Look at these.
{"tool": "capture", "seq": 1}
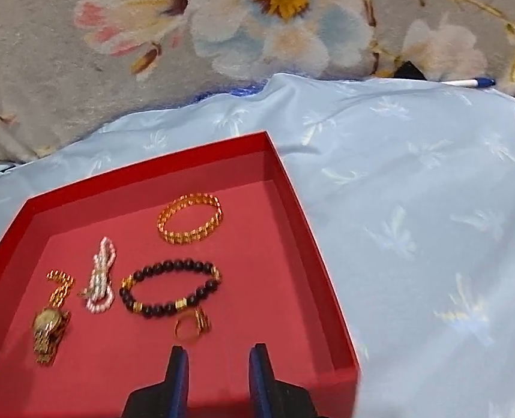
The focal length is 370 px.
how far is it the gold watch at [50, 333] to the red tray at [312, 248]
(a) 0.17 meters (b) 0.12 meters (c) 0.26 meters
a
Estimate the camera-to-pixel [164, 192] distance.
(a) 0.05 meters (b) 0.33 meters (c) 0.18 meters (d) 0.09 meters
b
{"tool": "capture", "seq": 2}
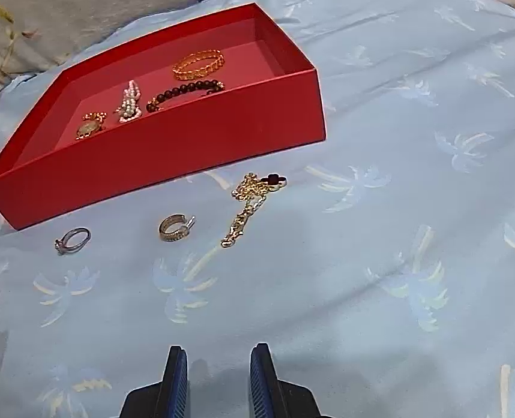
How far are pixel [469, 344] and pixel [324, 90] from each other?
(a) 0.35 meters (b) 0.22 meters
b
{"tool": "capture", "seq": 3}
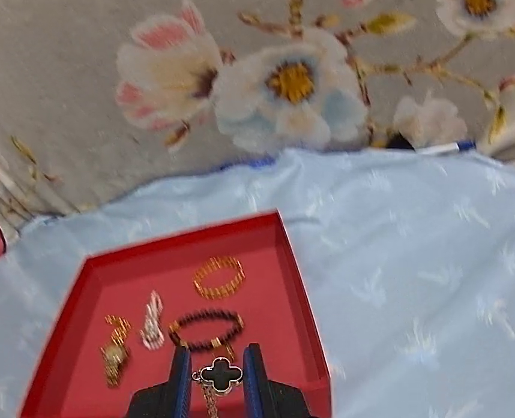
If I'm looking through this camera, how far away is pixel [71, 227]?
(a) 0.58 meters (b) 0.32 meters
a
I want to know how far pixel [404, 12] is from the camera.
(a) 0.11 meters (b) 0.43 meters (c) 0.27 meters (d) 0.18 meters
b
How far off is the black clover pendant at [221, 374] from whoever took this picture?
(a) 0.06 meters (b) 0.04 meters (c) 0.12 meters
c
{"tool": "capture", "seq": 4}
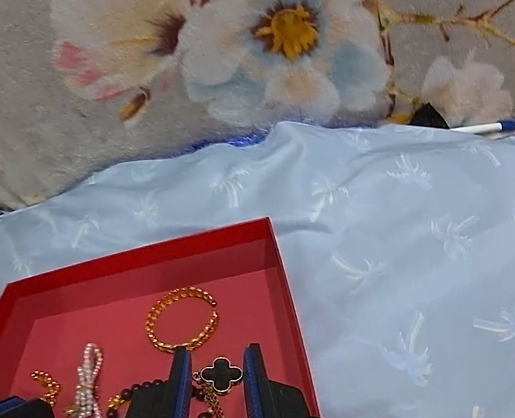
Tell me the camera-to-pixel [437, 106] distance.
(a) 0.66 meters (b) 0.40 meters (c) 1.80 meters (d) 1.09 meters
b
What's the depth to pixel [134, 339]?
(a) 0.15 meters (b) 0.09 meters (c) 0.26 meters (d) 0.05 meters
c
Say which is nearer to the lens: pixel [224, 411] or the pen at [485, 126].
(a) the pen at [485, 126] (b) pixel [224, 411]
b
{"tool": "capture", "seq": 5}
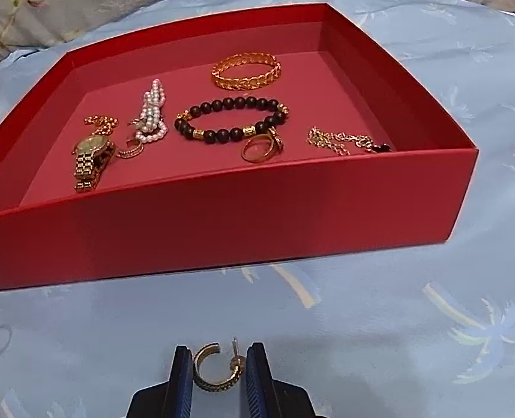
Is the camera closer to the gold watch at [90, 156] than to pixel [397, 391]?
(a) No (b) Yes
a
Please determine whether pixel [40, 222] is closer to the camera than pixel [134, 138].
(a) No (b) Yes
b
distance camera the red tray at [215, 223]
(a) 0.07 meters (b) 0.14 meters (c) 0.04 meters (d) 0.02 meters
b
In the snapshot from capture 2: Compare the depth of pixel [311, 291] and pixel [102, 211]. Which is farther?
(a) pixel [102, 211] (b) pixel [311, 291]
a
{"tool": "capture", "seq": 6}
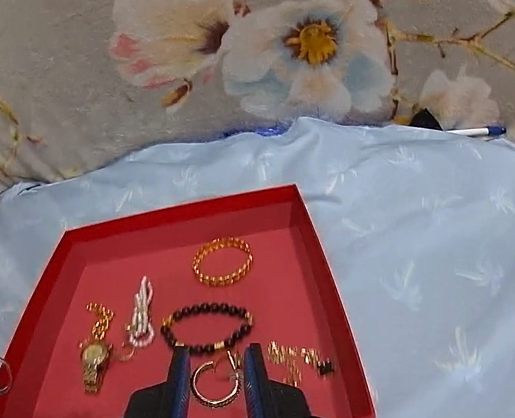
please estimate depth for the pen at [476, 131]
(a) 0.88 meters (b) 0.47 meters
b
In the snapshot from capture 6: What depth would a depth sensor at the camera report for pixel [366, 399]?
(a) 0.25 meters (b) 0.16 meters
b
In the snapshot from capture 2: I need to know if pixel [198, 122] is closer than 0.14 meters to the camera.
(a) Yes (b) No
b
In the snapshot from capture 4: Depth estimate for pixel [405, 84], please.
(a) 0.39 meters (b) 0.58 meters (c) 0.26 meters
a
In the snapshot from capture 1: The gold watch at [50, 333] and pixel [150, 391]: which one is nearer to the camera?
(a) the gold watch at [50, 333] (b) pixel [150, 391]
b
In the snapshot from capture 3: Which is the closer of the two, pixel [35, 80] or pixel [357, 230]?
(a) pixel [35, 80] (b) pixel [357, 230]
b
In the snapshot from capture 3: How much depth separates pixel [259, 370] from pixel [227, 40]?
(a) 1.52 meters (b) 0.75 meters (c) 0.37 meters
c
